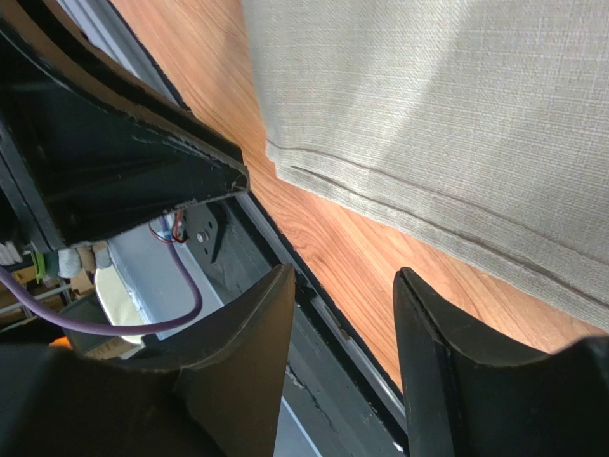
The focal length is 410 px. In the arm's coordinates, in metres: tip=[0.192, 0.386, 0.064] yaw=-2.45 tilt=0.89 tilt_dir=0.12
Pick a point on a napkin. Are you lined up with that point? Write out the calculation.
Napkin: pixel (533, 124)
Going straight down, the gripper lands at: (425, 231)
Offset right in the image: about 0.039 m
Offset up in the image: about 0.052 m
Image right, in the arm's axes = (cos(yaw), sin(yaw)) = (cos(-2.45), sin(-2.45)) = (-0.770, -0.638)
Image up, in the arm's axes = (-sin(yaw), cos(yaw)) = (0.638, -0.770)
Move = offset right * image right + offset up * image up = 0.039 * (-0.770, -0.638) + 0.052 * (0.638, -0.770) = (0.003, -0.065) m
New position = tip + move = (0.192, 0.386) + (0.003, -0.065) = (0.195, 0.321) m
Length of the move = sqrt(0.003^2 + (-0.065)^2) = 0.065 m
Lined up (within 0.02 m)? 0.065 >= 0.02, so no
